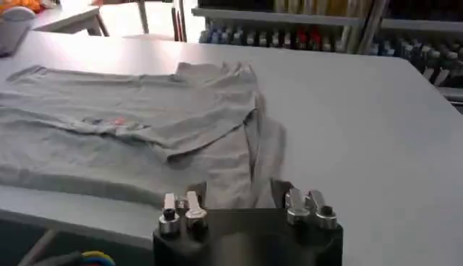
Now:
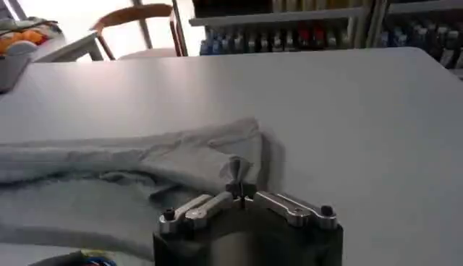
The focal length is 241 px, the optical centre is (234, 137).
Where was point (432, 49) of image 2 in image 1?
[416, 65]
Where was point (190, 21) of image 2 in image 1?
[193, 10]
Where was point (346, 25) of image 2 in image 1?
[341, 33]
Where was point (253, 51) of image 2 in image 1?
[252, 45]
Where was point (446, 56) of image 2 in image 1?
[428, 73]
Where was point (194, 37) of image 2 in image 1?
[194, 26]
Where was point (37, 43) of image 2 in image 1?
[35, 11]
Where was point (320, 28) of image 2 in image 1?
[316, 33]
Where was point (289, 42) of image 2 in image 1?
[287, 42]
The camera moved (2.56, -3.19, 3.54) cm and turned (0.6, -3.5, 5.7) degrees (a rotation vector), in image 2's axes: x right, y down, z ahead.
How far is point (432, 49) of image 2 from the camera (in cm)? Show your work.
Match in image 1: (416, 65)
Lens distortion: small
Corrected for the turn = (416, 65) rotated by (-0.6, 3.5, -5.7) degrees = (431, 45)
Parallax in y = 45 − 49 = -4 px, too small to triangulate
Depth ≈ 118.9 cm
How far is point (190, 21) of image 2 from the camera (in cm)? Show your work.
Match in image 1: (193, 10)
Lens distortion: small
Corrected for the turn = (193, 10) rotated by (-0.6, 3.5, -5.7) degrees = (196, 18)
Parallax in x = 196 − 190 = 6 px, too small to triangulate
Depth ≈ 133.6 cm
